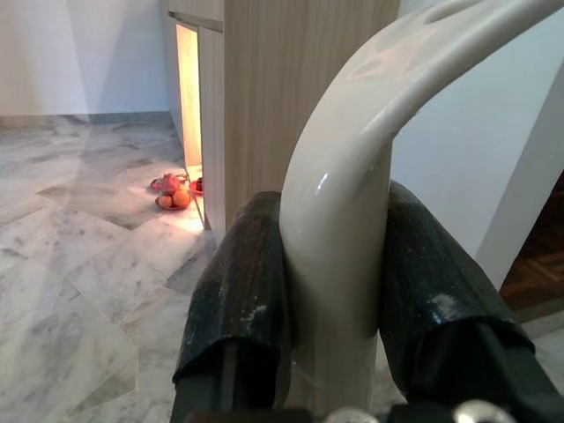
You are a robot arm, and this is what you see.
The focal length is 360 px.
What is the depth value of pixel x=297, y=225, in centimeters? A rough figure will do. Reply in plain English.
Its depth is about 6 cm.

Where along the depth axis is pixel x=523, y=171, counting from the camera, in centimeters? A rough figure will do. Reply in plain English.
About 73 cm.

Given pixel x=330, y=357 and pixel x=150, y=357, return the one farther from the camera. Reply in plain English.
Pixel x=150, y=357 is the more distant one.

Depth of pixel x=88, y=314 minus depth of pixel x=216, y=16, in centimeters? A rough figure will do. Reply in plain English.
20 cm behind.

